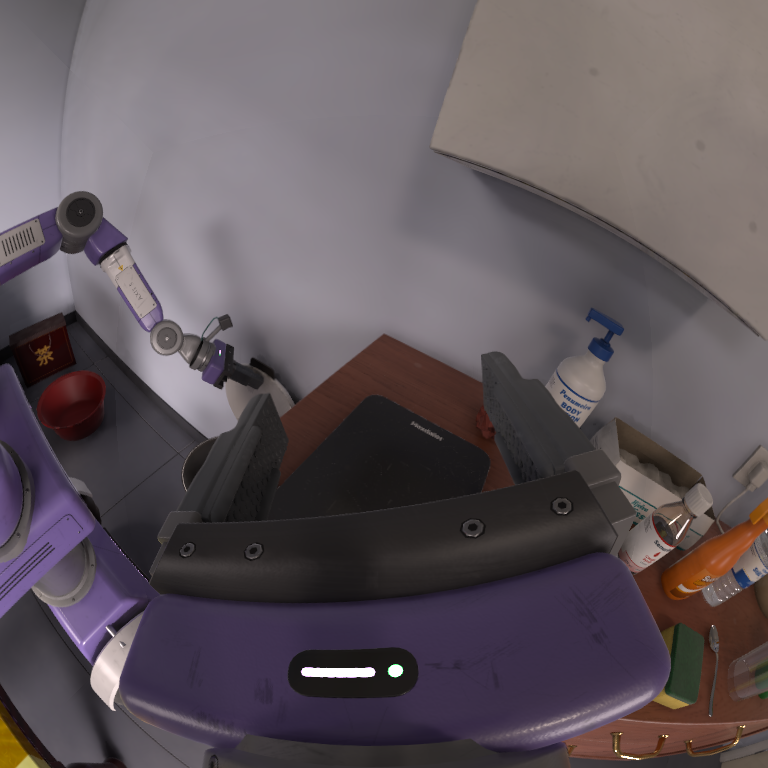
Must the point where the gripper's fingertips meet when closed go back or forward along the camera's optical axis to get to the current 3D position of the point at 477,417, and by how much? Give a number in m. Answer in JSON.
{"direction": "forward", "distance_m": 0.283}

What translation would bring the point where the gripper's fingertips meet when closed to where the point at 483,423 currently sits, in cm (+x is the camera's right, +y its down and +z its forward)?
(13.0, 4.3, 27.1)

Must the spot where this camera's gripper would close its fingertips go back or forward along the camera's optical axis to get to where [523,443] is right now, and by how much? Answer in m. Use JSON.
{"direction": "back", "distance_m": 0.060}

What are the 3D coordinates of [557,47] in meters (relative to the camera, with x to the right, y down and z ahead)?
(0.151, -0.293, 0.165)

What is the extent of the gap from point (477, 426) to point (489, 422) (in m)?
0.02

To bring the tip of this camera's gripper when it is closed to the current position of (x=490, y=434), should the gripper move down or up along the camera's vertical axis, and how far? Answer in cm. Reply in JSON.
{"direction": "down", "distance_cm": 5.8}

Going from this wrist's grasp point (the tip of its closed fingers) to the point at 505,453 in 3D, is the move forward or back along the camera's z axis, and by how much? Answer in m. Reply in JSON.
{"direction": "back", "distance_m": 0.034}

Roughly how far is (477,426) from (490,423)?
22 millimetres

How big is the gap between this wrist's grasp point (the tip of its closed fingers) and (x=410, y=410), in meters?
0.29

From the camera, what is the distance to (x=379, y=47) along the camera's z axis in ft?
1.13

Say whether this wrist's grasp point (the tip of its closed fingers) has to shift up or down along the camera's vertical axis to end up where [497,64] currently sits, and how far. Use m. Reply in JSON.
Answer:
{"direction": "up", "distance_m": 0.293}

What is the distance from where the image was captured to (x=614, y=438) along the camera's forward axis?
0.40m

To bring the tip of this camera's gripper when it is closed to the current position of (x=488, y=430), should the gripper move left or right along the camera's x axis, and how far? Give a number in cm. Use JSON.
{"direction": "right", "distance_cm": 13.6}

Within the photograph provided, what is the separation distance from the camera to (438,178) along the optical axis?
1.402 ft

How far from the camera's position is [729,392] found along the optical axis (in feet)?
1.13

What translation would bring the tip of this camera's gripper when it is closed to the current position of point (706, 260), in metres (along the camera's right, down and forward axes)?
(0.293, -0.119, 0.042)

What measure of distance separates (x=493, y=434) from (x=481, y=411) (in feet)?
0.11

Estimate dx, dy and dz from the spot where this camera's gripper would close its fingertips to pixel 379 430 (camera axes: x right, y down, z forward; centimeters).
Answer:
(-0.2, 4.4, 22.1)

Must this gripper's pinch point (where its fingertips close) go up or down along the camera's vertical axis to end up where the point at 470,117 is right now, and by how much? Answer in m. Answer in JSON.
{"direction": "up", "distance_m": 0.249}

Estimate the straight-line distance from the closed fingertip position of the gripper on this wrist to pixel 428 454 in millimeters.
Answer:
229
